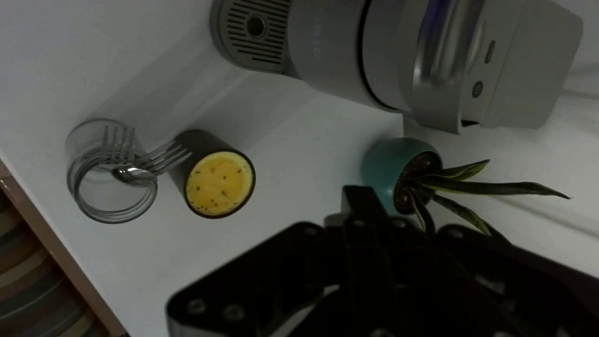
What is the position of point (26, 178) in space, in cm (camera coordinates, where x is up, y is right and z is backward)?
(-1.1, -31.1, -39.1)

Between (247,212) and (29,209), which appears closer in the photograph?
(29,209)

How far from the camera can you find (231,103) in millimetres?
489

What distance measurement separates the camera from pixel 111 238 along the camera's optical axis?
46.6 centimetres

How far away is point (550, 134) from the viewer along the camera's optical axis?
0.654 meters

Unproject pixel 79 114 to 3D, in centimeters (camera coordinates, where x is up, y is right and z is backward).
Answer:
(6.3, -25.3, -39.5)

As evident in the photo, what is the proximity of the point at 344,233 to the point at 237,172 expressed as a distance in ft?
1.028

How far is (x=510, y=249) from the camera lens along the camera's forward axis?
0.367ft

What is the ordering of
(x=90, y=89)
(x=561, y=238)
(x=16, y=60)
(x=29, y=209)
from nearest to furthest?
(x=16, y=60) → (x=90, y=89) → (x=29, y=209) → (x=561, y=238)

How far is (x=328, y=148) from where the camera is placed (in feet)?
2.022

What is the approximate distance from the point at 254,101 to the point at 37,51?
254 millimetres

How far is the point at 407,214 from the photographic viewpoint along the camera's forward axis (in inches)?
23.76

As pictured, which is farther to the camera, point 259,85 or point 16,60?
point 259,85

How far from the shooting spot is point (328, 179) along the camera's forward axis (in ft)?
2.114

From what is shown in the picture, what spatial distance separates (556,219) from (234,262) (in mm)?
793

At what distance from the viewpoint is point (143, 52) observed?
408 millimetres

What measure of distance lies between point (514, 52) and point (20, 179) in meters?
0.519

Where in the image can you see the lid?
(435, 105)
